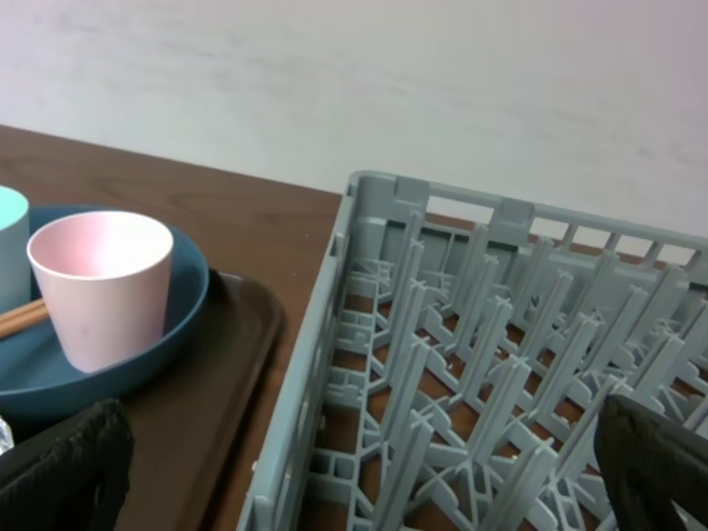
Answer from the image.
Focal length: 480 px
### Suppose the pink cup and a cup placed at the exact middle of the image trade positions. Which way does the cup travel, right or left? Answer in JSON.
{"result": "left"}

### Suppose the gripper grabbed at its current spot and missed the pink cup; from the camera's view, was the pink cup to the right or left of the miss? Answer in JSON.
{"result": "left"}

